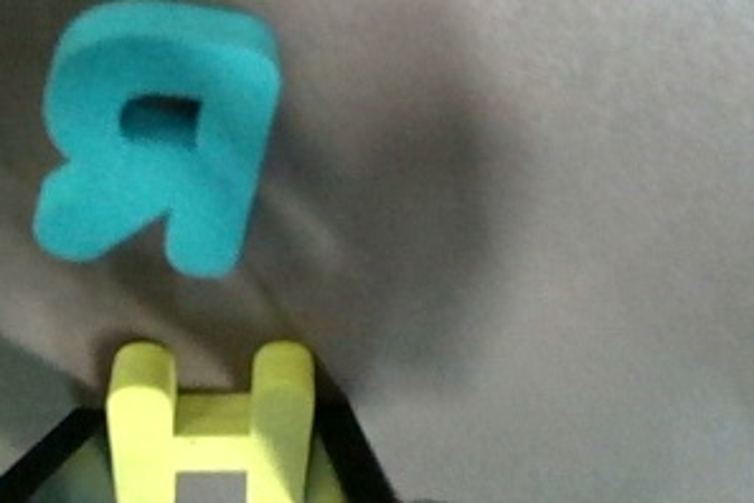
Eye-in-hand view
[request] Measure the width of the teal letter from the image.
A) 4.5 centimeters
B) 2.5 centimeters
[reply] B
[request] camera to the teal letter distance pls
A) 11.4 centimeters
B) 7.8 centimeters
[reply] A
